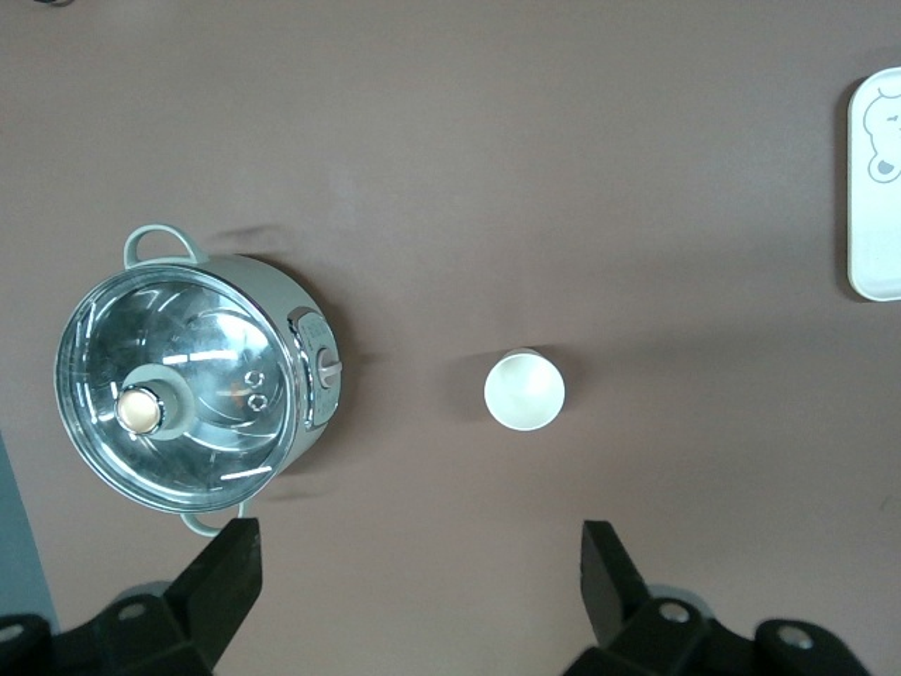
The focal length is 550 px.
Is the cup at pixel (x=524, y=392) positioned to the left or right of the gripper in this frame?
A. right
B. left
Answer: A. right
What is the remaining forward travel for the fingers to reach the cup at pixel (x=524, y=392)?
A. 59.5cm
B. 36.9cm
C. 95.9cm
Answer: B. 36.9cm
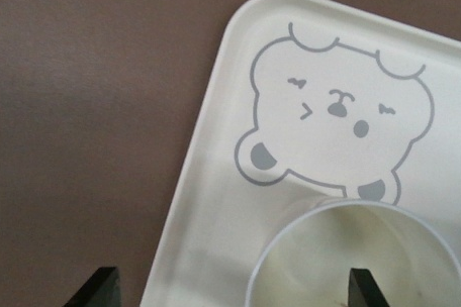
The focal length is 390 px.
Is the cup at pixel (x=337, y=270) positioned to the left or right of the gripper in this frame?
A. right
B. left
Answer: A. right
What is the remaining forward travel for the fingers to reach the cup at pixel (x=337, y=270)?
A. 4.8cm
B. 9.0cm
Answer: A. 4.8cm
